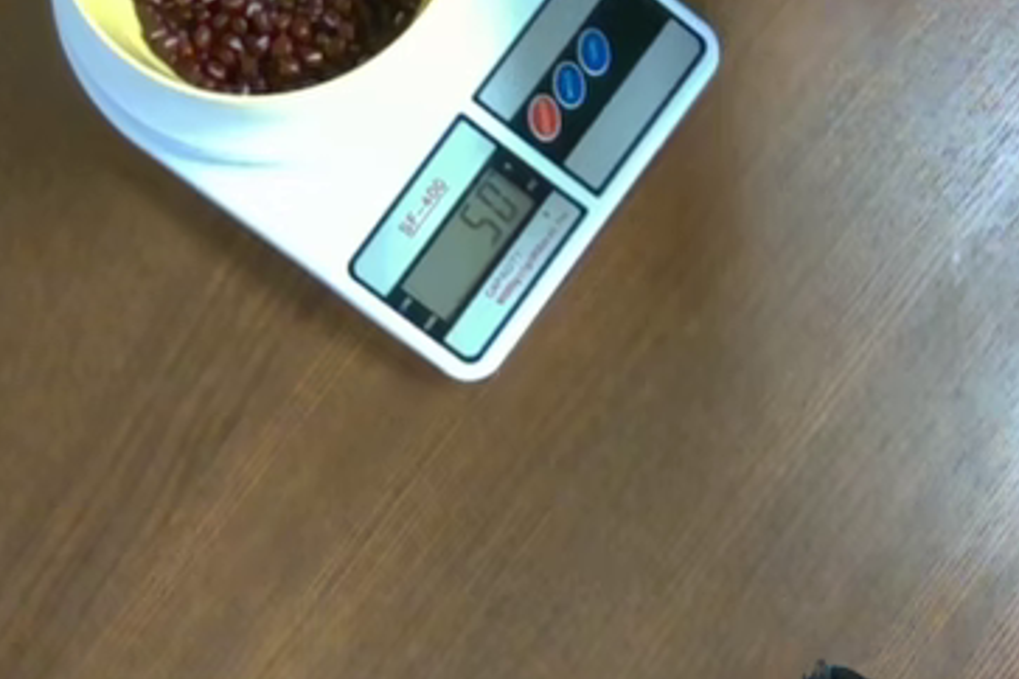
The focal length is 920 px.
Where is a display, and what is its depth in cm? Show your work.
Location: (492, 214)
Edges: (425, 303), (512, 187)
Size in pixels = sqrt((512 - 425)**2 + (303 - 187)**2) = 145 px
Real size ~ 5.0 cm
Depth = focal length * real size / size in pixels = 920 * 5.0 / 145 = 31.7 cm
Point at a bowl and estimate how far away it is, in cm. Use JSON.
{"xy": [217, 116], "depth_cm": 27.1}
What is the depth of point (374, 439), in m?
0.328
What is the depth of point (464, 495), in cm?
32.5
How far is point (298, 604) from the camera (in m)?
0.325
